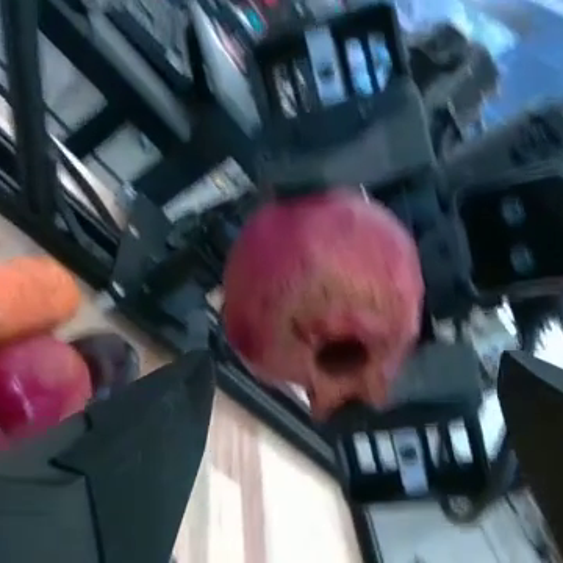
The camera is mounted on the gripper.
Let's figure out how wide the held red fruit at (321, 305) is. In cm, please. Digits only.
Answer:
4.2
